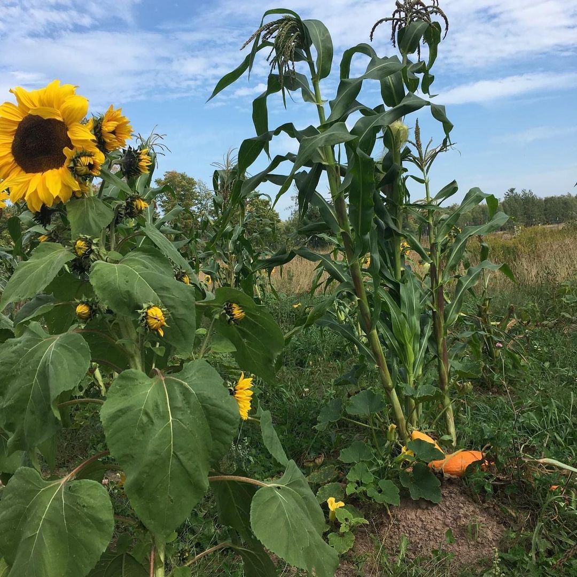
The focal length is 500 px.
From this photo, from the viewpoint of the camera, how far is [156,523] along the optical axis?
1077 mm

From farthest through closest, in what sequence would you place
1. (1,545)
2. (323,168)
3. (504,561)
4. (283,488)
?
(323,168), (504,561), (283,488), (1,545)

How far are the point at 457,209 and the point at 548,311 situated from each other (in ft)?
12.0

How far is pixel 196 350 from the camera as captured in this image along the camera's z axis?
1.86 m

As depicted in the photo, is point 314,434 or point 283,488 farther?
point 314,434

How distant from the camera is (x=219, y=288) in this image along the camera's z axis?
4.81 ft

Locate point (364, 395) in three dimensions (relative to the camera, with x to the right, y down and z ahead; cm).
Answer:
(40, 56, 262)

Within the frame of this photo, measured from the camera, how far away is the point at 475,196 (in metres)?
2.93

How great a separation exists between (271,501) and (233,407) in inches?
14.1

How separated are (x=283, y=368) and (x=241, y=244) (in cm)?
130

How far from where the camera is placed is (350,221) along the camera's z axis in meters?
2.39

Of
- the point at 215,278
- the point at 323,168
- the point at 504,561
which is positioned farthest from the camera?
the point at 215,278

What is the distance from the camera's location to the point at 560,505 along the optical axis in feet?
7.15

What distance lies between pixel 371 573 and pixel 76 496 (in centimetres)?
143

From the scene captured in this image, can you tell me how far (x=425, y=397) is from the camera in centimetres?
251

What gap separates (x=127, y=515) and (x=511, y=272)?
2.51 meters

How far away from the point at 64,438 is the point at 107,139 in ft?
8.75

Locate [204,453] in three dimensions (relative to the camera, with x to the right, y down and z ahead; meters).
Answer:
(-0.19, 0.38, 1.15)

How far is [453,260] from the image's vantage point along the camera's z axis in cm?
287

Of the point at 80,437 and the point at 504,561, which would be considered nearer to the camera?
the point at 504,561

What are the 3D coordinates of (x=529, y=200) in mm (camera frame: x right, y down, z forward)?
(18345, -6739, 38062)

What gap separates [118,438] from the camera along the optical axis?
1.08 meters

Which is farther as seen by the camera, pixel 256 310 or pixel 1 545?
pixel 256 310
